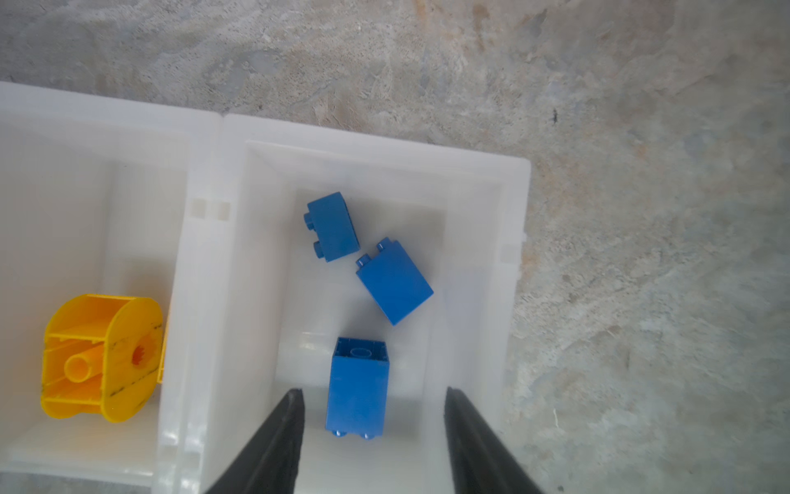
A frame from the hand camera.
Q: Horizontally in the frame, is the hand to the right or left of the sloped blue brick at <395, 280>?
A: Left
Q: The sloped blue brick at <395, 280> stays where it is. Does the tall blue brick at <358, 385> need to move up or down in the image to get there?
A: Up
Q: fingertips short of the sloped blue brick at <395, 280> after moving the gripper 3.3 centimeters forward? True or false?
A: True
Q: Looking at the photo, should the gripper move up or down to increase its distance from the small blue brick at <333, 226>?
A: Down
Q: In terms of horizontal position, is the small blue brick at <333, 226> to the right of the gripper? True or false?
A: False
